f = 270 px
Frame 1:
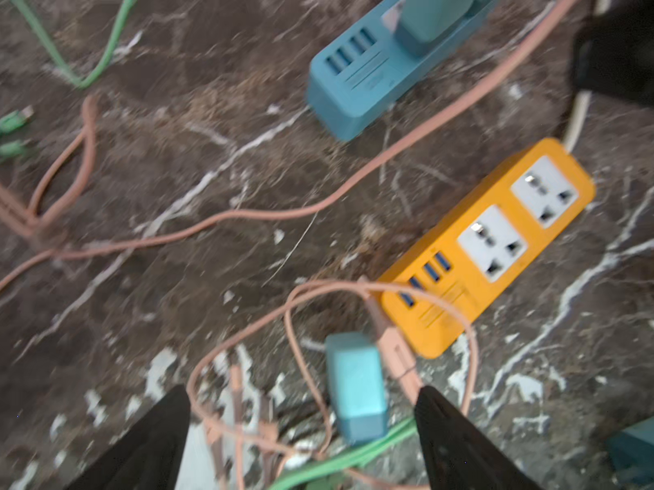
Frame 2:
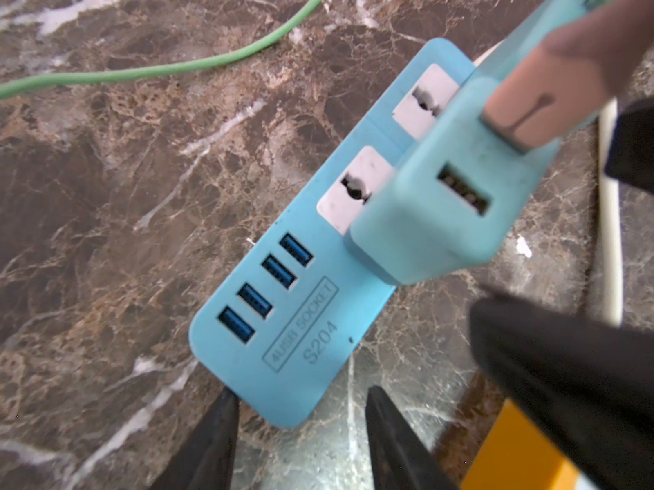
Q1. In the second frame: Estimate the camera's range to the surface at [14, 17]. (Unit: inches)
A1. 4.4 inches

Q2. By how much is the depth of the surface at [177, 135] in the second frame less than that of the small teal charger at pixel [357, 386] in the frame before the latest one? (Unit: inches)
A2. 1.1 inches

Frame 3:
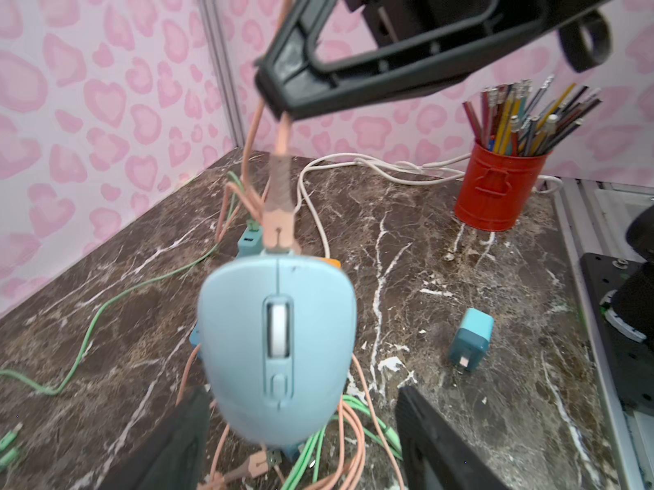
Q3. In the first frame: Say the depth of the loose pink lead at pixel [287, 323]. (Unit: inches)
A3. 7.2 inches

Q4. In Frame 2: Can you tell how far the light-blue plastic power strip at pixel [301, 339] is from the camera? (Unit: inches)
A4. 3.7 inches

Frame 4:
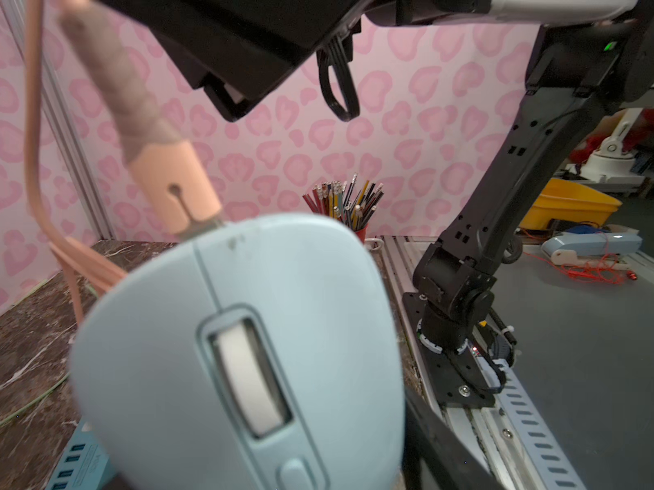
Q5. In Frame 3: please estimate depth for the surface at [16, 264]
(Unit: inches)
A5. 15.2 inches

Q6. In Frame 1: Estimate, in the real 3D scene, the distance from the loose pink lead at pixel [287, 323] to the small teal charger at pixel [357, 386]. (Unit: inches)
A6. 2.3 inches

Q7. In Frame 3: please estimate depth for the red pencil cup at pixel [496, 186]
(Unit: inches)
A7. 16.4 inches

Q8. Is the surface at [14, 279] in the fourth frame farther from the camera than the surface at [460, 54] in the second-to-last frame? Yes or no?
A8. yes

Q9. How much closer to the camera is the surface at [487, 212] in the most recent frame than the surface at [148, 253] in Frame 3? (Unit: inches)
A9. 4.5 inches

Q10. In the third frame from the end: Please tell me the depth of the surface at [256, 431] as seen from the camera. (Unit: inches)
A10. 4.4 inches

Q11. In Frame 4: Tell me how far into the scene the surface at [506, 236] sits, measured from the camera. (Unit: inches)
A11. 13.0 inches

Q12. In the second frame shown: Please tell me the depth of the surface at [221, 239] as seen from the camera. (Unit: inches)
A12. 4.7 inches

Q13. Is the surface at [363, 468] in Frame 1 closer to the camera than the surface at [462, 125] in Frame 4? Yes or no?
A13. yes

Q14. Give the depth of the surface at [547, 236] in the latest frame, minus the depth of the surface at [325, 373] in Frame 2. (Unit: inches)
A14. 24.8 inches

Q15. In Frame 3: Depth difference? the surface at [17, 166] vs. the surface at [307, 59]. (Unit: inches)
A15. 11.5 inches

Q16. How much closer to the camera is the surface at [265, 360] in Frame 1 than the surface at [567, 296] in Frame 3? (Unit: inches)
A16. 7.4 inches

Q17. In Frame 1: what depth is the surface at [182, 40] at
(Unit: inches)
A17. 7.8 inches

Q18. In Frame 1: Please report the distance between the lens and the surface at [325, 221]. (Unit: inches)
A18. 7.8 inches

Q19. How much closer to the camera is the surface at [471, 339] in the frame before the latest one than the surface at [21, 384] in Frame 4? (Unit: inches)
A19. 2.3 inches

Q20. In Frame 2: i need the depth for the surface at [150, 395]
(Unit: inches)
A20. 4.1 inches

